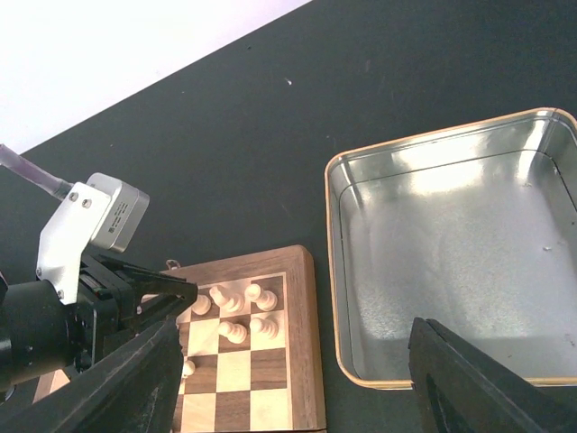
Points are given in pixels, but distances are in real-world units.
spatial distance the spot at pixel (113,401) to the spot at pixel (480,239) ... 29 centimeters
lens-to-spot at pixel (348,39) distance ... 45 centimeters
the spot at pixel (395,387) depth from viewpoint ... 22 centimeters
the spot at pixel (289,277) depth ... 30 centimeters
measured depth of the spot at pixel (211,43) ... 58 centimeters
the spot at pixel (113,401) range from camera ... 6 centimeters
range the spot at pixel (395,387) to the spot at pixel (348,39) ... 41 centimeters
